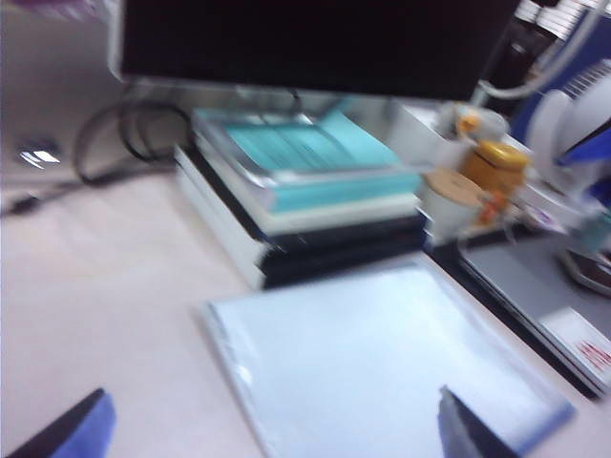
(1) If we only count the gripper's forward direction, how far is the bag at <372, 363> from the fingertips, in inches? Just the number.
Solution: 9.7
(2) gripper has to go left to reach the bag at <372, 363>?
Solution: No.
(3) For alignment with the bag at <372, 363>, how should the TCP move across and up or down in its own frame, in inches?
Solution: 2.6 right, 9.5 down
